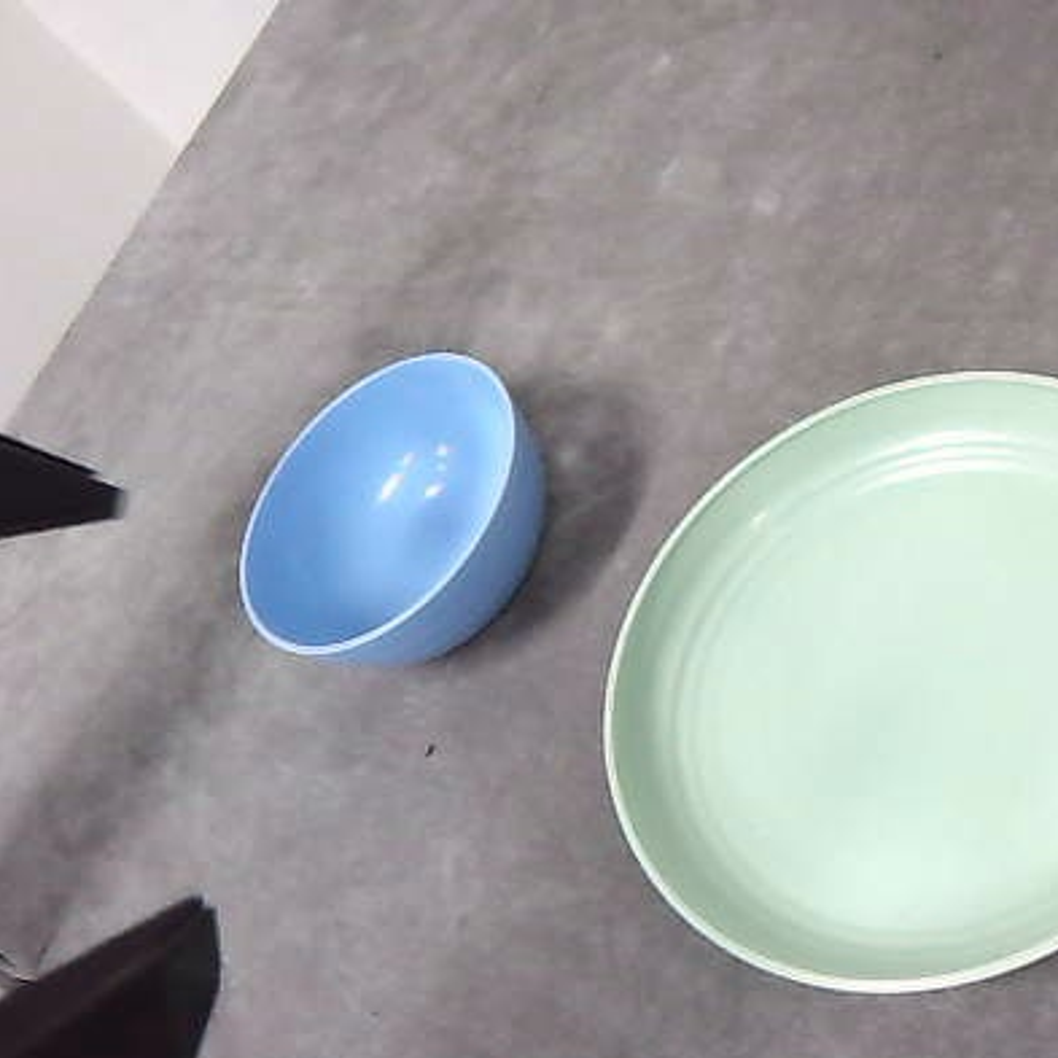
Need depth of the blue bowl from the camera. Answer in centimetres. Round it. 52 cm.
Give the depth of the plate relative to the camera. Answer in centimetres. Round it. 37 cm.
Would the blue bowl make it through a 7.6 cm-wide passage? No.
